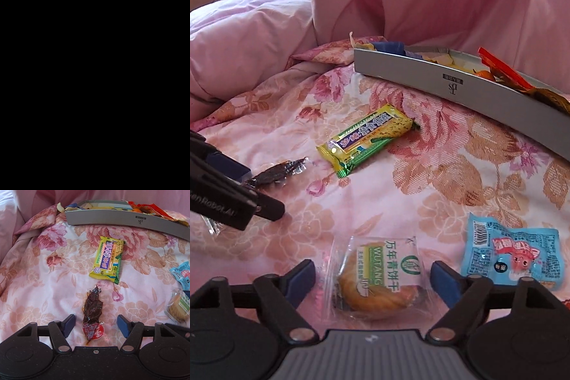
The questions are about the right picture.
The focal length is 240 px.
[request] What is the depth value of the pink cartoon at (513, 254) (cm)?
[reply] 15.7
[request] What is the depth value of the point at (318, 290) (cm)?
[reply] 13.6
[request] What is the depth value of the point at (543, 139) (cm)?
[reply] 17.3
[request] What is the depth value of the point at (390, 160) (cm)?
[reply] 25.3
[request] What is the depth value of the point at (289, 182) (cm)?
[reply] 22.8
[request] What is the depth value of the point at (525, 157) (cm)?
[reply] 19.3
